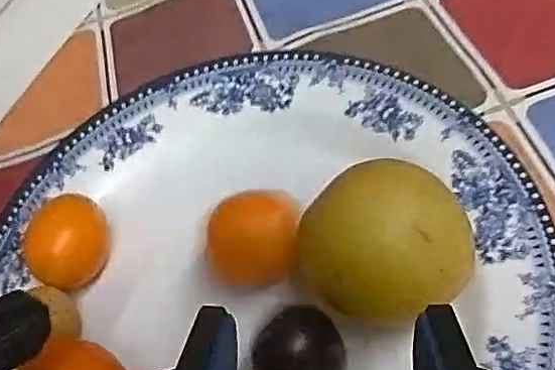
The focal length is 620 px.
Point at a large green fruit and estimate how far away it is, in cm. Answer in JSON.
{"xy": [385, 243], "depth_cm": 16.0}
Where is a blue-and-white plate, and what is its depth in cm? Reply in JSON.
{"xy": [161, 156], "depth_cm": 24.5}
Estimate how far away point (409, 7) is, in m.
0.274
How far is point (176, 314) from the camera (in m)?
0.207
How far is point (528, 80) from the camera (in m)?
0.236
